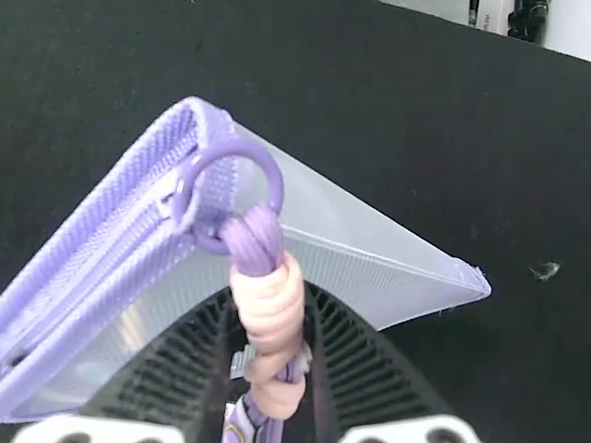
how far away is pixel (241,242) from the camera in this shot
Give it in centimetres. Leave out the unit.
10.1

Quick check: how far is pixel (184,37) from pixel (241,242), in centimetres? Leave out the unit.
27.0

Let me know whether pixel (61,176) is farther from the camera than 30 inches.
no

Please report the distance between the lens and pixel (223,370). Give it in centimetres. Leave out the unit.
10.0

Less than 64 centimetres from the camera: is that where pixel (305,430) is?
yes

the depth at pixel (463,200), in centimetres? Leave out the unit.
32.1

